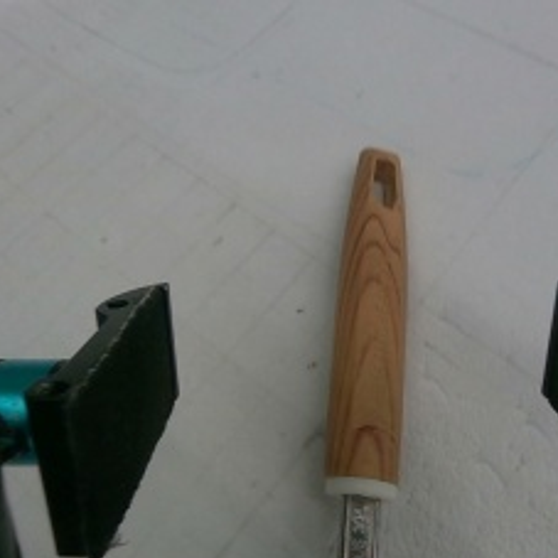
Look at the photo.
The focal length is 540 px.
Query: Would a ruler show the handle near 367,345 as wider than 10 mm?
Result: yes
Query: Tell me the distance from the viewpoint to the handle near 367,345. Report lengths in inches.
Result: ~6.0 in
